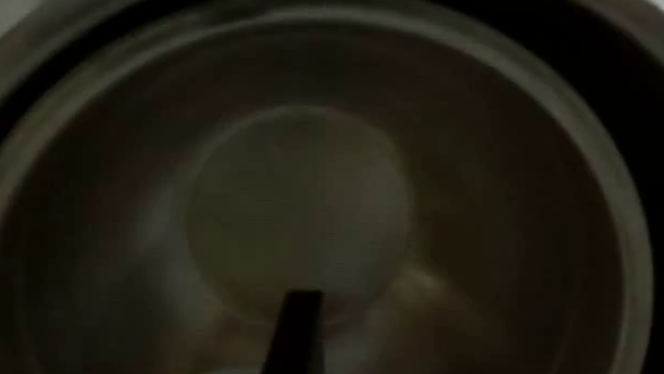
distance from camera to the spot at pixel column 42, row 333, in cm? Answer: 20.9 cm.
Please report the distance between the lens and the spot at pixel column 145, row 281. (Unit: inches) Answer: 9.0 in.
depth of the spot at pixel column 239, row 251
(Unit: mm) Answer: 240 mm.
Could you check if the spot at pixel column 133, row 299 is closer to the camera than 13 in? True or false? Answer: True.
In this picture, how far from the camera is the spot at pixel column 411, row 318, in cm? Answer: 24.3 cm.
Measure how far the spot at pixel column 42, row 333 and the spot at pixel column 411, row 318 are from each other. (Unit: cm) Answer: 10.5 cm.
